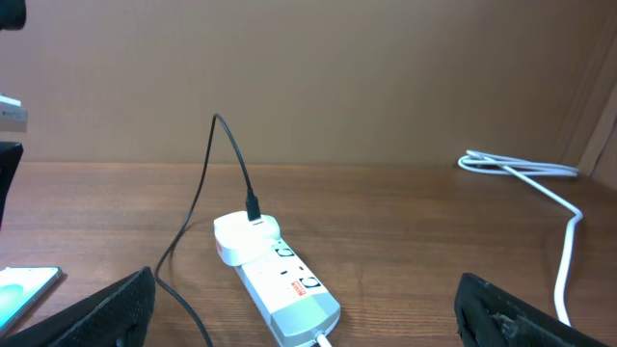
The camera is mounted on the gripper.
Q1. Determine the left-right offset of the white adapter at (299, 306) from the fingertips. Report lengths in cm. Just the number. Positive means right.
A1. -0.7

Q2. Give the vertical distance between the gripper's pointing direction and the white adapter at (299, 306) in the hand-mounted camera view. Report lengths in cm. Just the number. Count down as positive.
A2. +16.2

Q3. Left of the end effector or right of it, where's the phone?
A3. left

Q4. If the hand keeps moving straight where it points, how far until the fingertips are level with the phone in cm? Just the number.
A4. 18.1

